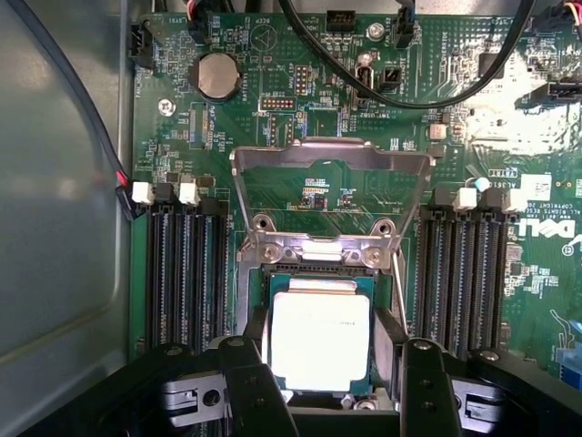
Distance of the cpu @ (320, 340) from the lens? About 15.8 centimeters
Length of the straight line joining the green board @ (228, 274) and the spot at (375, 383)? About 8.4 centimeters
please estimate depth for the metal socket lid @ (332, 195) About 16.5 centimeters
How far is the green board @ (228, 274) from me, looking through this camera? About 16.9 centimeters
